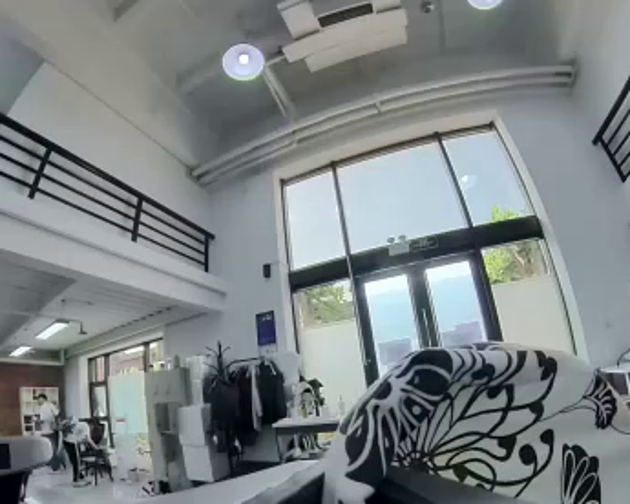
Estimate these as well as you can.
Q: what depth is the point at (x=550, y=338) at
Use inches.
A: 95.2 in
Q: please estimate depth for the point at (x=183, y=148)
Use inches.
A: 176.6 in
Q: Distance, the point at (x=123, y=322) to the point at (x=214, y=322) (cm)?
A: 213.4 cm
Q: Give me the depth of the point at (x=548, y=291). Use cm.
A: 263.8 cm
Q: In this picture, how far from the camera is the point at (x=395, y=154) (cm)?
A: 422.0 cm
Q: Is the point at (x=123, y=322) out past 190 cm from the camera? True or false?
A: True
